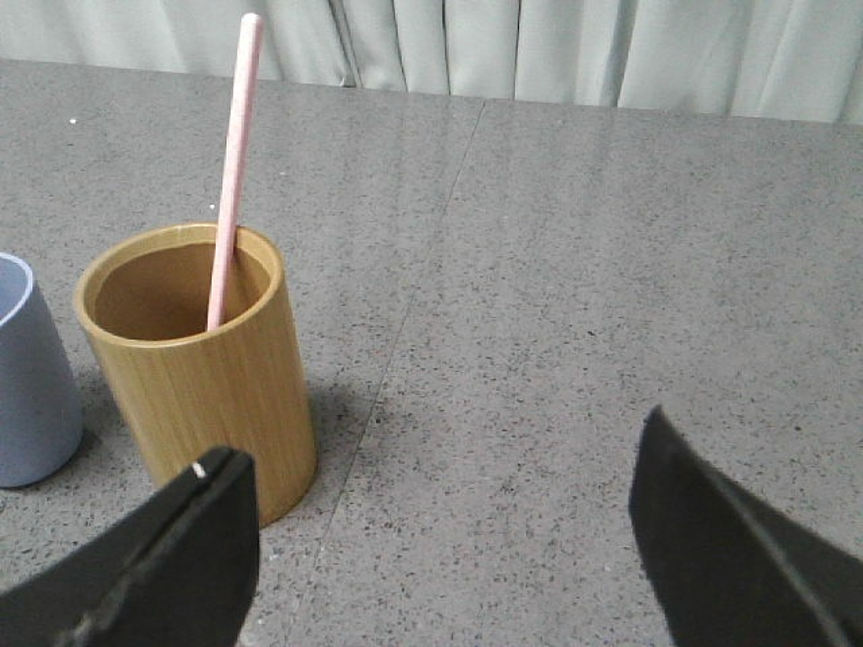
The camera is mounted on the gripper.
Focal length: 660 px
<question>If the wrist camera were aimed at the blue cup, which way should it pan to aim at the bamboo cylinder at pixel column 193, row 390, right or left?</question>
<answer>Right</answer>
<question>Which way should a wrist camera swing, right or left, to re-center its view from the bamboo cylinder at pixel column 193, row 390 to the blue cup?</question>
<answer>Left</answer>
